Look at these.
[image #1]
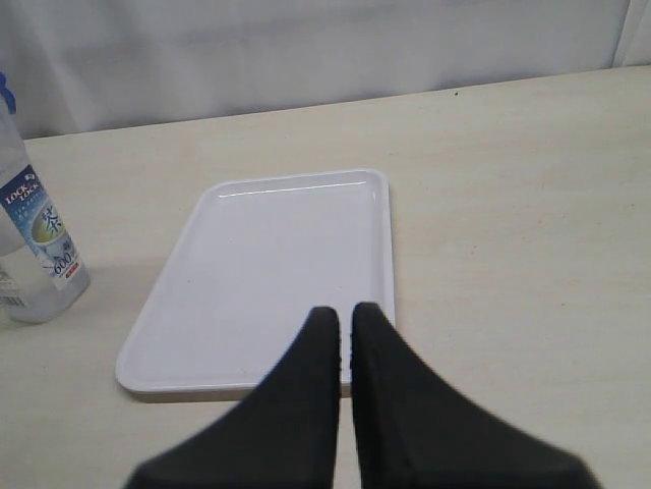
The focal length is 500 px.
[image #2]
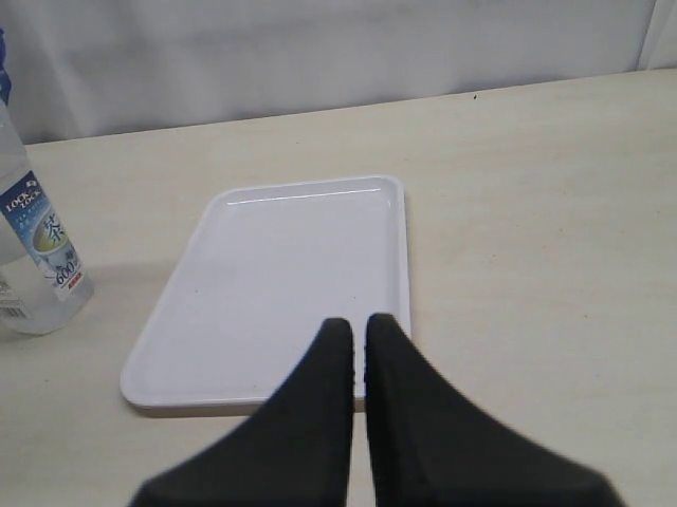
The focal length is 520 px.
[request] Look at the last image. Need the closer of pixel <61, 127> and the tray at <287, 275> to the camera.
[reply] the tray at <287, 275>
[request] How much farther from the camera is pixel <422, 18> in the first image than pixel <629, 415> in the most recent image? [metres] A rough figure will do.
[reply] 0.35 meters
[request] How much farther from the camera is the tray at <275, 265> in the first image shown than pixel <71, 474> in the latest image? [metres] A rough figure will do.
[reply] 0.12 meters
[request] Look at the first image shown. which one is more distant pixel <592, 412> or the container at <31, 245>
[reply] the container at <31, 245>
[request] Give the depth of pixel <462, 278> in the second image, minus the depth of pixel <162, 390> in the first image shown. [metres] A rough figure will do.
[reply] 0.07 meters
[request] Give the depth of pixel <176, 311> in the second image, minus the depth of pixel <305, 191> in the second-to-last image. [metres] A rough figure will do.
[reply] -0.11 meters
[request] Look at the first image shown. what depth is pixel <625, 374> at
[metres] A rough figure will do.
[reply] 0.31 meters
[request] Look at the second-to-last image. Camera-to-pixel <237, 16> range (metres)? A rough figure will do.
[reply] 0.64 meters
